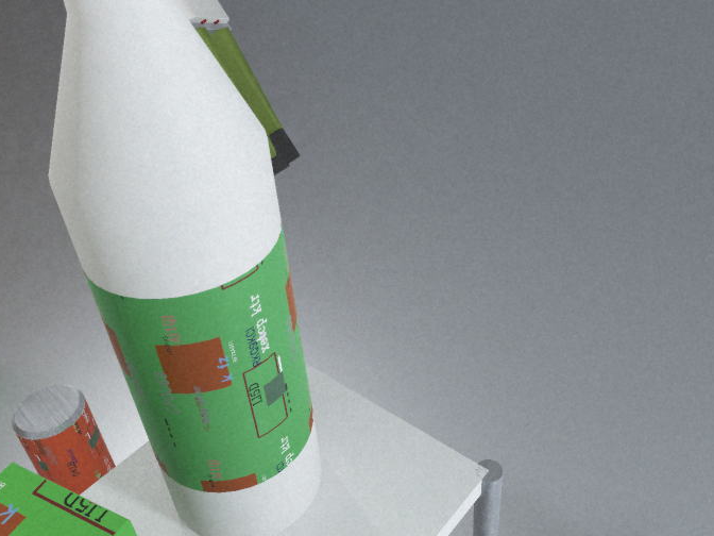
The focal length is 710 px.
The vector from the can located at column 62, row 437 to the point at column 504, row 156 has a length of 84.6cm.
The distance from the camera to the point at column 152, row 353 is 26.2cm.
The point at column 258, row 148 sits 24.4cm from the camera.
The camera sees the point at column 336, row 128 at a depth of 135.7cm.
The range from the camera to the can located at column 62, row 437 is 65.4cm.
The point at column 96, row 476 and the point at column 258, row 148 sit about 56.6cm from each other.
